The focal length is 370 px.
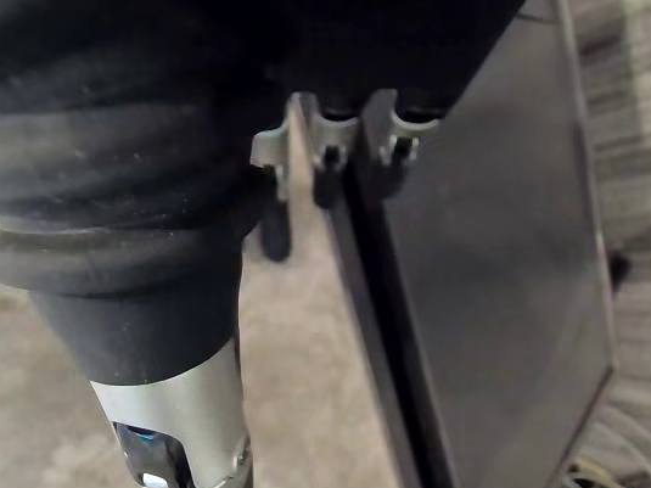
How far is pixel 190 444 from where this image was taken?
2.89 inches

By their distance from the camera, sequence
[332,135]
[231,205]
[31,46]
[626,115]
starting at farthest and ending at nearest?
[626,115], [332,135], [231,205], [31,46]

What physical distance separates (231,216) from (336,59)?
1.34 inches

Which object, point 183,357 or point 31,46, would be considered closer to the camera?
point 31,46

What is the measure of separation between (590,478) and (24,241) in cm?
96.6

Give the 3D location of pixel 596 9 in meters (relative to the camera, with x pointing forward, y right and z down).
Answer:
(0.499, 0.351, -0.304)

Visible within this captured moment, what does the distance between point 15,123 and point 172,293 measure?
3.0 cm

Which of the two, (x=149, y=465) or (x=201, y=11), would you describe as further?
(x=149, y=465)

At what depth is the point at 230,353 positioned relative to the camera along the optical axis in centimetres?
7.5

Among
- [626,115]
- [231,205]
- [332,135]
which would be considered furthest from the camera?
[626,115]

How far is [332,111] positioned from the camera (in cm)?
14.2

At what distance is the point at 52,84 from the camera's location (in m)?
0.04

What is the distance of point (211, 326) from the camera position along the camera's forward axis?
6.6cm

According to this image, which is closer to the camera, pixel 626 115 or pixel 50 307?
pixel 50 307

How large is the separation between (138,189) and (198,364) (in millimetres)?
36

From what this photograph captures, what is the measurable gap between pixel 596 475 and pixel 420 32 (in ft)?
3.09

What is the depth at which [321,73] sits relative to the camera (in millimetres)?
70

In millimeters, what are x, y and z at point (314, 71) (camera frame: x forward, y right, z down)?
(68, -2, -32)

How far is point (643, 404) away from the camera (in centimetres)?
63.1

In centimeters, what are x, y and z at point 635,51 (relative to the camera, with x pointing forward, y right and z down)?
(48.7, 39.0, -24.2)

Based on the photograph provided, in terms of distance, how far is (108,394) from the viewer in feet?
0.21

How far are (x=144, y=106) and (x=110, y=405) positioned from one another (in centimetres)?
5.5

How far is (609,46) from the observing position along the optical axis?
0.51m
